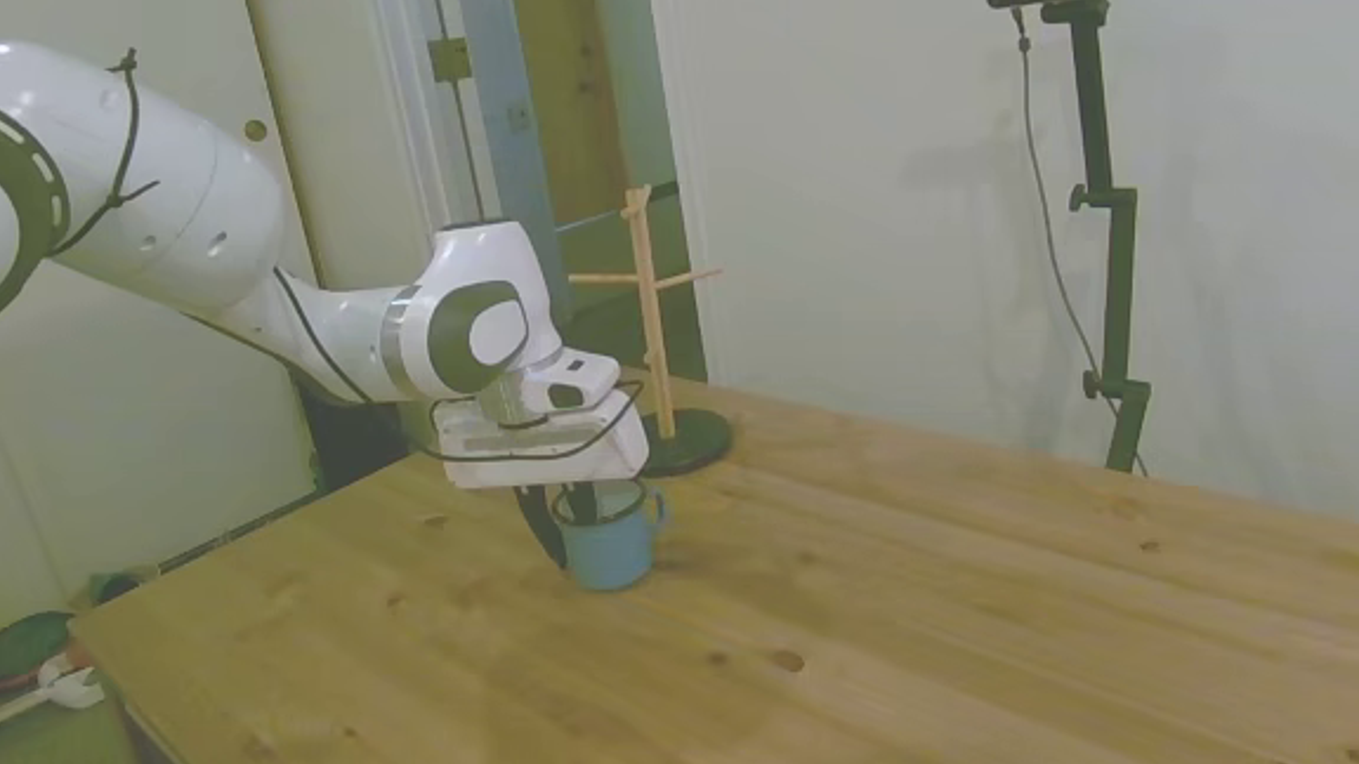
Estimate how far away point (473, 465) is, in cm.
87.7
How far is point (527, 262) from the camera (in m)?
0.811
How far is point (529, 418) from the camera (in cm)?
83.4
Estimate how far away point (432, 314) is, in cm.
71.0
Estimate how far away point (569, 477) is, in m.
0.854
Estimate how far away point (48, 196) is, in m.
0.421
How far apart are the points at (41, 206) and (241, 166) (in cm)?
14.1
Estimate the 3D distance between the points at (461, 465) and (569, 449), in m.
0.118
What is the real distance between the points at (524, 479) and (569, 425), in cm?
8.0
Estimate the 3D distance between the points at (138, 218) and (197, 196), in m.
0.031
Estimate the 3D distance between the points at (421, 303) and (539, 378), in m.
0.137
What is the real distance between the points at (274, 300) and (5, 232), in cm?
31.5
